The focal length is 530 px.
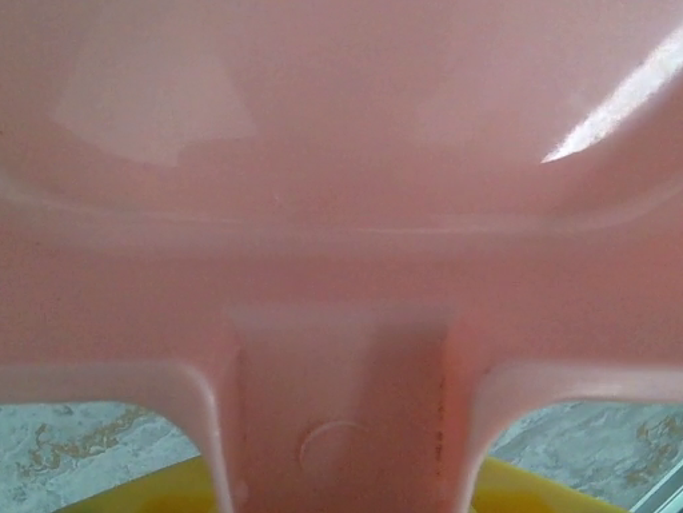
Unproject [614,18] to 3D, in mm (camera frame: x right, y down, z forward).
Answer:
(36, -32, 71)

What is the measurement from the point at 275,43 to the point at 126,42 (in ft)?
0.066

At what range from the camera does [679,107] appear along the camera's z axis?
7.3 cm

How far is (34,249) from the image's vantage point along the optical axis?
0.219 feet

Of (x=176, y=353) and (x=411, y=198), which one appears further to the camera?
(x=411, y=198)

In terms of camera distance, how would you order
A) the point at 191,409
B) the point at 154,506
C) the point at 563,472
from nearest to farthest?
the point at 191,409, the point at 154,506, the point at 563,472

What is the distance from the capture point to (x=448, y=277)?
0.062m

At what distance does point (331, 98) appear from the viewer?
72 mm

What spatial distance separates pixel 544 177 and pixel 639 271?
0.019 m

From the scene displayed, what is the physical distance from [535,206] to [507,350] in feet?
0.111

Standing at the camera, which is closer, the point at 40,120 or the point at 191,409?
the point at 191,409

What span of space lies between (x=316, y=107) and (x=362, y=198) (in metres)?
0.014

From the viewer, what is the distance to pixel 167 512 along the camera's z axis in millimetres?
69

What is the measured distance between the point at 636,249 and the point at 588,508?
0.110 ft

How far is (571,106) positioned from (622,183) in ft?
0.043

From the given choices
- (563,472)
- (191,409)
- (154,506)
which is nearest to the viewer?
(191,409)

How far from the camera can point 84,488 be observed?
0.206 metres

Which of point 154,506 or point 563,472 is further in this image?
point 563,472

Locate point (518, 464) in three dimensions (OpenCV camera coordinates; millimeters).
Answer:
(70, 82, 205)

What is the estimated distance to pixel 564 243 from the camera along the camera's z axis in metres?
0.070

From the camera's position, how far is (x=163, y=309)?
2.16 inches

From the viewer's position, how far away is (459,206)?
75 millimetres

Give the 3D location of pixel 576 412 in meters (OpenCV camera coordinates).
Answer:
(0.090, 0.060, 0.199)
